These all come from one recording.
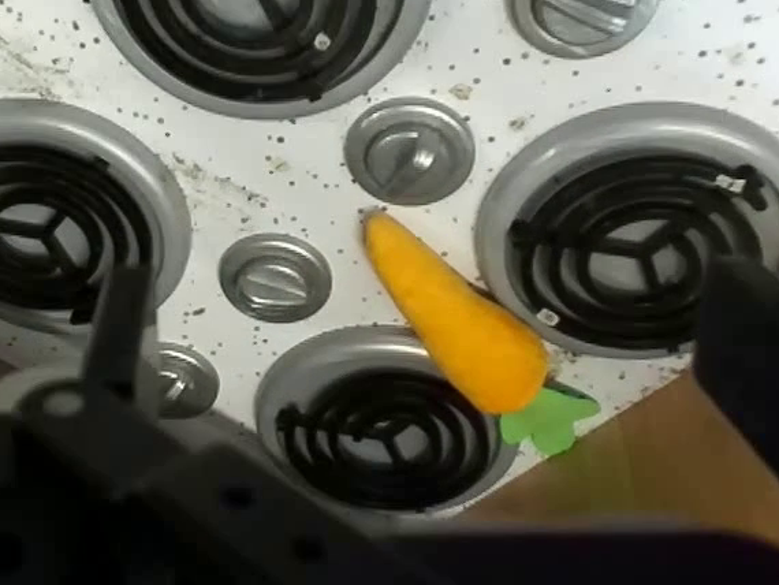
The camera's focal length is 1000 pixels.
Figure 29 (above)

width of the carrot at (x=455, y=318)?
3.8 centimeters
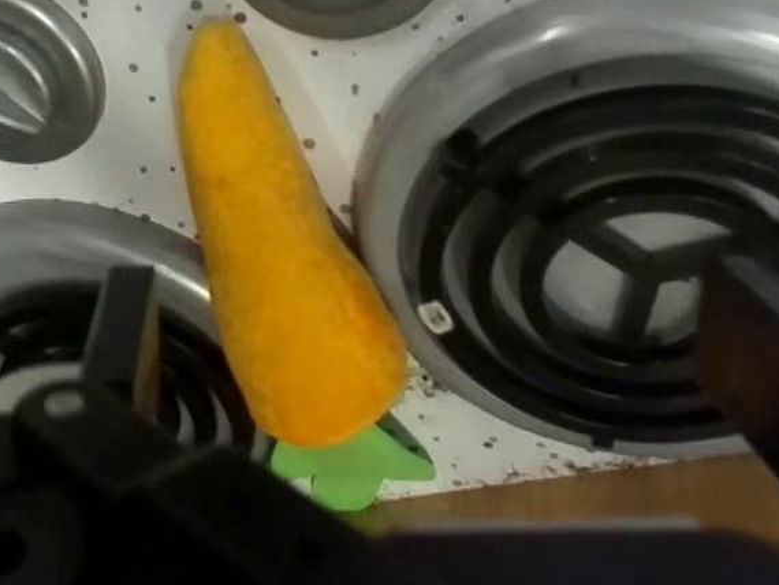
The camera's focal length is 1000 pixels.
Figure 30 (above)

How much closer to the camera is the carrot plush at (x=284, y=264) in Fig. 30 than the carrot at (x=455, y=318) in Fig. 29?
20.8 centimeters
